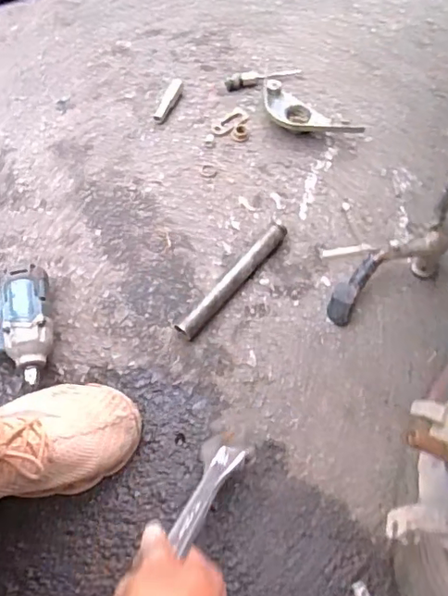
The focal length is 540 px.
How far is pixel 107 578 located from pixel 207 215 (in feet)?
1.48

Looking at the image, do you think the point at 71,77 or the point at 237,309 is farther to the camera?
the point at 71,77

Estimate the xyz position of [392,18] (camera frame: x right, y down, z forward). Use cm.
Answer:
(28.4, -47.7, 90.8)

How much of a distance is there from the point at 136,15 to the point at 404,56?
46.2 cm

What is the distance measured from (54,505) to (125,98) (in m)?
0.59

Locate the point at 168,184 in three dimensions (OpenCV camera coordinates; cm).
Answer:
(-8.2, -16.6, 76.7)

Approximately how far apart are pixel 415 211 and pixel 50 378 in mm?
526

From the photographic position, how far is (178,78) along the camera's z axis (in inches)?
33.20

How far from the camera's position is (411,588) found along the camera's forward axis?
489mm

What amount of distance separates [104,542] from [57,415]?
13.9 centimetres

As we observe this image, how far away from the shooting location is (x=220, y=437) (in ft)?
2.03

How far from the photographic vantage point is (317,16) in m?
0.92

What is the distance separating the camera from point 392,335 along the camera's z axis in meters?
0.68

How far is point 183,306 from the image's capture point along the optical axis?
0.68 meters

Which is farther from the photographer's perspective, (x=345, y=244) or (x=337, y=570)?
(x=345, y=244)

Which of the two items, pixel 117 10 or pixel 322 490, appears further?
pixel 117 10

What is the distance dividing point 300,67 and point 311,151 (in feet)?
0.60

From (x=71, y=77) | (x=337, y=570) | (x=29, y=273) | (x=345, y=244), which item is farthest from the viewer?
(x=71, y=77)

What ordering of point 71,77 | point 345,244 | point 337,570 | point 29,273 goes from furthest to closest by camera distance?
point 71,77
point 345,244
point 29,273
point 337,570

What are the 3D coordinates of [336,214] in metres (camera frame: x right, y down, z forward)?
(0.153, -0.118, 0.747)

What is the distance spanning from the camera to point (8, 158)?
0.78 metres

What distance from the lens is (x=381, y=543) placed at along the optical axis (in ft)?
1.90

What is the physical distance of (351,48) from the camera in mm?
884
